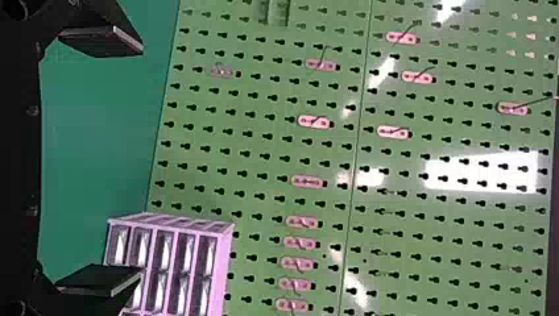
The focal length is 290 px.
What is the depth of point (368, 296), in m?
0.69
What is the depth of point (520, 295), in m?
0.69
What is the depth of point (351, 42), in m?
0.73
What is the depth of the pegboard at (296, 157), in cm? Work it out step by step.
Actual span: about 99.2 cm
Opposite edges: (156, 157), (551, 157)
Apparent span = 551 - 156 = 395 px
Distance from the camera = focal length * actual span / apparent span = 290 * 99.2 / 395 = 72.8 cm
